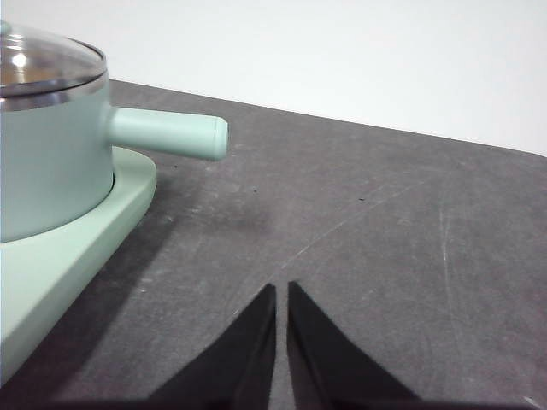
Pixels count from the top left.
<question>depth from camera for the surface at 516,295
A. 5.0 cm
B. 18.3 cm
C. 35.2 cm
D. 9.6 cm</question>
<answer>C.</answer>
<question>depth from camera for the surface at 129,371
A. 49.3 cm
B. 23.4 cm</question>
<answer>B.</answer>
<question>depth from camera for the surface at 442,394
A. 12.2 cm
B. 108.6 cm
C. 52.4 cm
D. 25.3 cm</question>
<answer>D.</answer>
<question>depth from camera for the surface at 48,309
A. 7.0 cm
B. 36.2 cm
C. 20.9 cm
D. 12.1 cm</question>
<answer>C.</answer>
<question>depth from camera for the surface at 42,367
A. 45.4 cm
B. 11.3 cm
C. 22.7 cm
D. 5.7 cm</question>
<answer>C.</answer>
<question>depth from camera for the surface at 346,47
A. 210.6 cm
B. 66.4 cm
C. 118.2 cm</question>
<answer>B.</answer>
